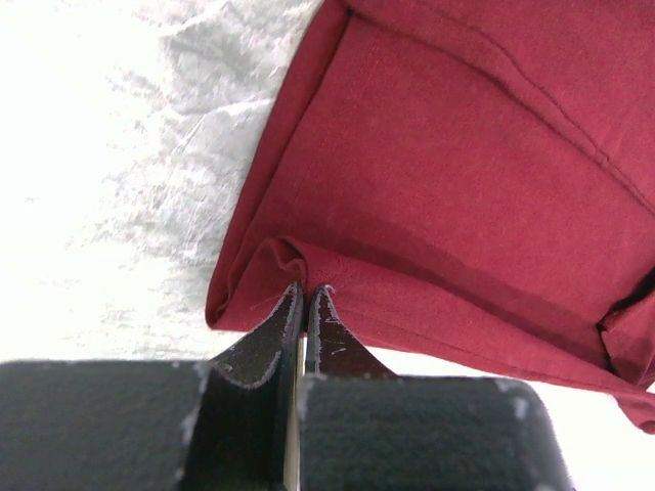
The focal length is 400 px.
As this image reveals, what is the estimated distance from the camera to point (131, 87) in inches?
5.06

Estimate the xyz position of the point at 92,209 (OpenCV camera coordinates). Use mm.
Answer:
(-85, -14, 145)

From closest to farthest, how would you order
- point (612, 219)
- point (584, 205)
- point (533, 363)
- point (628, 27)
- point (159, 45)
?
point (159, 45) → point (628, 27) → point (584, 205) → point (612, 219) → point (533, 363)

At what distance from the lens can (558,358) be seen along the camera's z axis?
30.3 centimetres

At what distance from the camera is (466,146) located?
0.621 ft

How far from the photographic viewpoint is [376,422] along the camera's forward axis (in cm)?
3.0

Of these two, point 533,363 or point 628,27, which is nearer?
point 628,27

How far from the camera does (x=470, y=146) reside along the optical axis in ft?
0.623

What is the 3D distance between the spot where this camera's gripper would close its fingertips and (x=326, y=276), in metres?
0.034

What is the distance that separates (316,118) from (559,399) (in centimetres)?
42.2

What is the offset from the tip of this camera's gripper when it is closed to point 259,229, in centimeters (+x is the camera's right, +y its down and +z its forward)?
(-2.3, -2.6, 2.3)

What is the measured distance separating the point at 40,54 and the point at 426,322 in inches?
8.17

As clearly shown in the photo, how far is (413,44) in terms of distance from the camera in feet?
0.499

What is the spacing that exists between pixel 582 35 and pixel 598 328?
27.6 cm

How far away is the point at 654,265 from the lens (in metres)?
0.329

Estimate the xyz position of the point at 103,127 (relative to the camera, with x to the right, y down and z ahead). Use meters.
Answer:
(-0.074, -0.040, 0.132)

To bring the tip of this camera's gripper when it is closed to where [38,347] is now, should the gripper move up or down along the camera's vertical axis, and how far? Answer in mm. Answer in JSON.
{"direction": "down", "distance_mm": 24}

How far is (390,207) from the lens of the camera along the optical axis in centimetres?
19.2

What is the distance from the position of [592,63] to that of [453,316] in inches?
5.83

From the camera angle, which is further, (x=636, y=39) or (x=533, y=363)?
(x=533, y=363)

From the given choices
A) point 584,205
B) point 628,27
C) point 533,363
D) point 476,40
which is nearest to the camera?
point 476,40

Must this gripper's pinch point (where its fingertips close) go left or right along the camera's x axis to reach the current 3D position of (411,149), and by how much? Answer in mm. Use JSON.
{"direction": "right", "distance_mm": 44}

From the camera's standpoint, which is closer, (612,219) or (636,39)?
(636,39)

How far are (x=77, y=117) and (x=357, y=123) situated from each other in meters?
0.099

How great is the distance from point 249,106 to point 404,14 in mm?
64

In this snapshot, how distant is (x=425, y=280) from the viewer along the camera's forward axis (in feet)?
0.757

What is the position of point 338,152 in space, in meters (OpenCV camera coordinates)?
(0.005, -0.039, 0.166)
